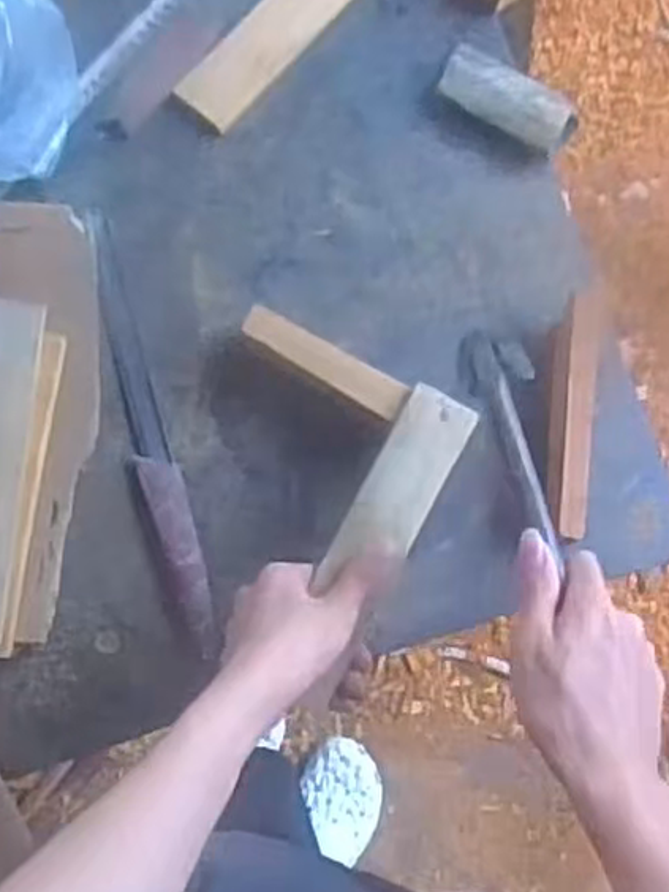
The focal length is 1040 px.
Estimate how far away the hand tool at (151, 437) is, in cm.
73.9
